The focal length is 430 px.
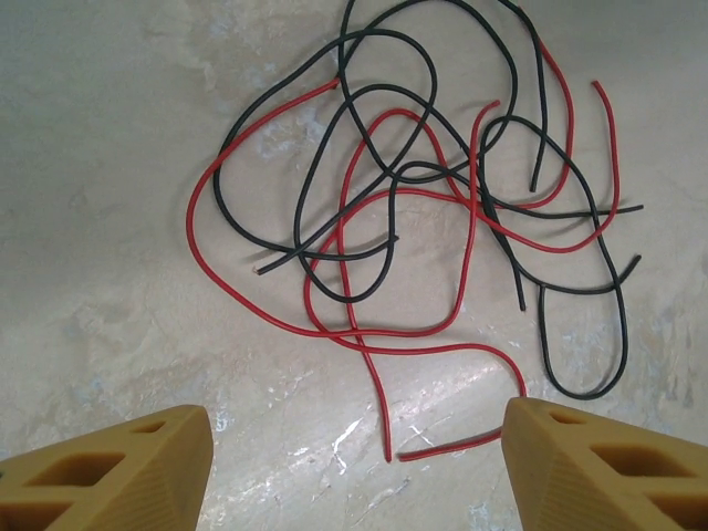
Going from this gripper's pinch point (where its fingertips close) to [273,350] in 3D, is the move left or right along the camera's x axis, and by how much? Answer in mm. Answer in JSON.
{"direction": "left", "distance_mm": 41}

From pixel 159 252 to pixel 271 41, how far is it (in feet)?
0.420

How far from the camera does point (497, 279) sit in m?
0.267

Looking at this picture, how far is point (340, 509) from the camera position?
236mm

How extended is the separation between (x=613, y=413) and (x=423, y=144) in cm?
22.1

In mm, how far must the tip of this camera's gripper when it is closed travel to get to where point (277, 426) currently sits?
149

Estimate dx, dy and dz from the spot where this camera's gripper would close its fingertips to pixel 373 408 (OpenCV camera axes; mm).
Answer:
(13, 48, 149)

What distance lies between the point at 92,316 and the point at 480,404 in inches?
8.63

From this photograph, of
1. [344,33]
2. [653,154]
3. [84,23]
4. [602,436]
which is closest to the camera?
[602,436]

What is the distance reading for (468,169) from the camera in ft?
0.864

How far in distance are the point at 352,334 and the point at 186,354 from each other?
0.086 m

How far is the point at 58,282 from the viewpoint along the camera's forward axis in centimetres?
20.2

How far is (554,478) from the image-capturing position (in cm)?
7.2

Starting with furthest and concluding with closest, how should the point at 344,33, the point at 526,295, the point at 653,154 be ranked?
the point at 653,154 → the point at 526,295 → the point at 344,33

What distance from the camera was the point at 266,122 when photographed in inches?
9.10

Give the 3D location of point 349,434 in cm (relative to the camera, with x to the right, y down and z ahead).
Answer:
(0.0, 9.5, 23.8)

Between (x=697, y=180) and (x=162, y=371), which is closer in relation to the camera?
(x=162, y=371)

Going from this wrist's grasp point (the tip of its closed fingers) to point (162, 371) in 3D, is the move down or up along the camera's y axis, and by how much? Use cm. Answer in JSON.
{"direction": "down", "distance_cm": 2.0}

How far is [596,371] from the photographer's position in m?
0.286

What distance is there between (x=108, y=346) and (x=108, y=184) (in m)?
0.079

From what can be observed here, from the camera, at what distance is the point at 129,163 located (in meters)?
0.212

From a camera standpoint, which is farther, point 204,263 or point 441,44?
point 441,44

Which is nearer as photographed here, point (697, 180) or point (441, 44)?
point (441, 44)

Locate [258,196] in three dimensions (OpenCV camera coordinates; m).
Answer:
(-0.048, -0.035, 0.229)

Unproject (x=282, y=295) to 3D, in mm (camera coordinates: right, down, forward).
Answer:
(-36, 18, 231)

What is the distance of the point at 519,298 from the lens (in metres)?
0.261

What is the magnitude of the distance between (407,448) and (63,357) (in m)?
0.186
